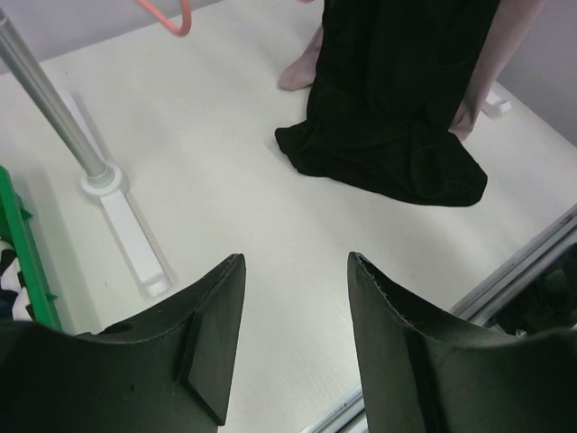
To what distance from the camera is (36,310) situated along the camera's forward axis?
14.36 inches

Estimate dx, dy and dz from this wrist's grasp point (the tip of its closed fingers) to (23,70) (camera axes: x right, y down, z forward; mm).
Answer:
(-242, -150, 163)

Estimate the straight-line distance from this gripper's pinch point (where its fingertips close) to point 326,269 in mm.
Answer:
332

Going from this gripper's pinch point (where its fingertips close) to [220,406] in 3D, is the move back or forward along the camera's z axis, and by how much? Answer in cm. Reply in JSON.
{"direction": "back", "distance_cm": 4.6}

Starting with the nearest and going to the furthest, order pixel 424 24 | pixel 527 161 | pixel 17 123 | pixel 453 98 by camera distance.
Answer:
pixel 424 24 → pixel 453 98 → pixel 17 123 → pixel 527 161

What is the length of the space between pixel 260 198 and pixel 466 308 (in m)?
0.321

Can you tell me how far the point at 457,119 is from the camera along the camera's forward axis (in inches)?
22.01

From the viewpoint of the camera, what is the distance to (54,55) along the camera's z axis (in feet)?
1.998

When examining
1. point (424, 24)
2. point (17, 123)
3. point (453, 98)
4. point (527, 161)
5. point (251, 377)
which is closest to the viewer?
point (251, 377)

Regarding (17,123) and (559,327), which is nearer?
(559,327)

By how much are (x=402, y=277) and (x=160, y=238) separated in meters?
0.332

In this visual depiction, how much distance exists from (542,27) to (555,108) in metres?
0.140

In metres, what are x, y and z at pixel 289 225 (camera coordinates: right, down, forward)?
(-0.005, 0.013, 0.499)

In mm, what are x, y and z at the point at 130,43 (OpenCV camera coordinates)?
(-297, -316, 636)

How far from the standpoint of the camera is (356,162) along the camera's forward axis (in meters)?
0.531

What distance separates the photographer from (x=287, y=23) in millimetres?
692

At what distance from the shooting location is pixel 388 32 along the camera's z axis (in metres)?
0.468

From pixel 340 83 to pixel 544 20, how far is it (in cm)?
36.6

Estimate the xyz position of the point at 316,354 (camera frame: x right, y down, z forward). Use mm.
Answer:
(29, 166, 427)

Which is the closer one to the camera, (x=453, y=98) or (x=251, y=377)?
(x=251, y=377)

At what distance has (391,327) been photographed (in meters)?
0.080

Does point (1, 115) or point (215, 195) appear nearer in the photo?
point (215, 195)

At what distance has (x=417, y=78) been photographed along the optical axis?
0.480m

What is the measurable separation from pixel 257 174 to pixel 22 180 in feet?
1.102

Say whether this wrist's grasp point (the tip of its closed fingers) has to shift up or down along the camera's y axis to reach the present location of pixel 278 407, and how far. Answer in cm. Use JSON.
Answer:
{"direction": "down", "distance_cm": 19.7}

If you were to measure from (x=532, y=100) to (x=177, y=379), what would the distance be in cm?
78.4

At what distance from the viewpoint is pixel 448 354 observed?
50 millimetres
